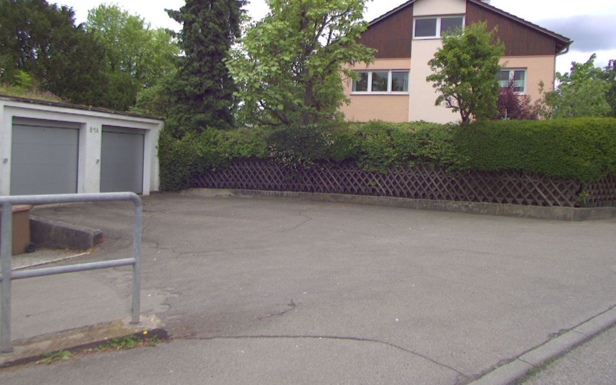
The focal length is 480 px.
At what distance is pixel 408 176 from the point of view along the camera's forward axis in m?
13.2

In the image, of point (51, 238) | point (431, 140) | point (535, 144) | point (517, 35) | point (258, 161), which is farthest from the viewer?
point (517, 35)

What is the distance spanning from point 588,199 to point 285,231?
6.90m

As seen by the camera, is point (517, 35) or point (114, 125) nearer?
point (114, 125)

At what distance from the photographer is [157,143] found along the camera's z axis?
51.6 ft

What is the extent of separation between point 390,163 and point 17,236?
9142mm

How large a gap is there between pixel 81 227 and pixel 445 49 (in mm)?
9235

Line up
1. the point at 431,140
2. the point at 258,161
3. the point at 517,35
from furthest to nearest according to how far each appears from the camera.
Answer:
the point at 517,35 > the point at 258,161 > the point at 431,140

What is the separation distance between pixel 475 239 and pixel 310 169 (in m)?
6.18

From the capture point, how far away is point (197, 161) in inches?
603

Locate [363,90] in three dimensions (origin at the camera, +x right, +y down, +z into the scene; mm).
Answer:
(2814, -5030, 24520)

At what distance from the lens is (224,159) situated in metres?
15.0

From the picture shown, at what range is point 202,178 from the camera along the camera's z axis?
15612 millimetres

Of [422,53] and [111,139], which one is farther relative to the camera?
[422,53]

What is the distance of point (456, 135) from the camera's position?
12.3 m

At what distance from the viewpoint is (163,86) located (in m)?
15.9

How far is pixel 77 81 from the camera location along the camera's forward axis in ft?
75.4

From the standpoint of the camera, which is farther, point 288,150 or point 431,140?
point 288,150

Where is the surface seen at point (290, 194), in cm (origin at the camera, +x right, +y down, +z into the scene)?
(-57, 5, 1465)

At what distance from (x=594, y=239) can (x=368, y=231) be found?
151 inches

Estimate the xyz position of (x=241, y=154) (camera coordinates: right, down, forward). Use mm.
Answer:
(-2126, -1153, 15008)

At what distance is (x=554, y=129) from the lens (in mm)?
11310

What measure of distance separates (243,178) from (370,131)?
438 centimetres
